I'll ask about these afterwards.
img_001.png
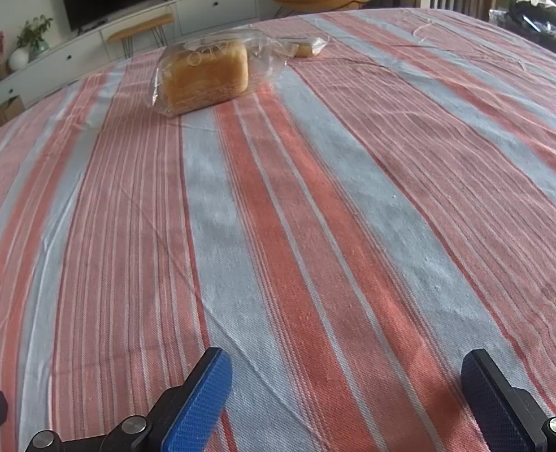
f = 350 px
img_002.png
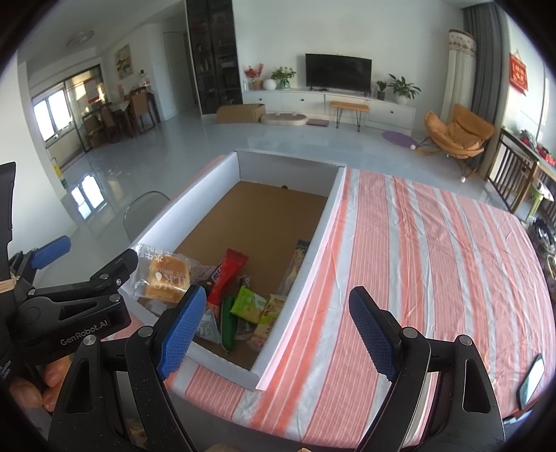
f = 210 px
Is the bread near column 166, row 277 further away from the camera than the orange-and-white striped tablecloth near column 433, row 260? No
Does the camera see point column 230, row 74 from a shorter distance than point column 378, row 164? No
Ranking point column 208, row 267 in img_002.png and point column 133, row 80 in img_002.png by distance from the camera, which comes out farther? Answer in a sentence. Between point column 208, row 267 in img_002.png and point column 133, row 80 in img_002.png, the more distant from the lens is point column 133, row 80 in img_002.png.
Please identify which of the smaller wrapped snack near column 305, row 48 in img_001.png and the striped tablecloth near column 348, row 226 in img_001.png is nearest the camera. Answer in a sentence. Of the two, the smaller wrapped snack near column 305, row 48 in img_001.png and the striped tablecloth near column 348, row 226 in img_001.png, the one nearest the camera is the striped tablecloth.
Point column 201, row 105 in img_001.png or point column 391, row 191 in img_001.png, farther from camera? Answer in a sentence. Of point column 201, row 105 in img_001.png and point column 391, row 191 in img_001.png, the more remote from the camera is point column 201, row 105 in img_001.png.
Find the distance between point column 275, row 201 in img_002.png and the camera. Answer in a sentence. The distance between the camera and point column 275, row 201 in img_002.png comes out to 514 mm.
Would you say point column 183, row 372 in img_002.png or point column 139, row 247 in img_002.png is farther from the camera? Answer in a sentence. Of point column 183, row 372 in img_002.png and point column 139, row 247 in img_002.png, the more remote from the camera is point column 139, row 247 in img_002.png.
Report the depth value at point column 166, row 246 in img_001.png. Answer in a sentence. By my estimate, point column 166, row 246 in img_001.png is 173 mm from the camera.
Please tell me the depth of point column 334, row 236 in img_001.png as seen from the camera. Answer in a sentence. The z-distance from the camera to point column 334, row 236 in img_001.png is 161 mm.
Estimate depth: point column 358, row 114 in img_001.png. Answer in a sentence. In camera coordinates, point column 358, row 114 in img_001.png has a depth of 240 mm.
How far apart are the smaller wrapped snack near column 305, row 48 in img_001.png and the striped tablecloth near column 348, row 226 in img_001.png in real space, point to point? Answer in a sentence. The segment joining the smaller wrapped snack near column 305, row 48 in img_001.png and the striped tablecloth near column 348, row 226 in img_001.png has a length of 256 mm.
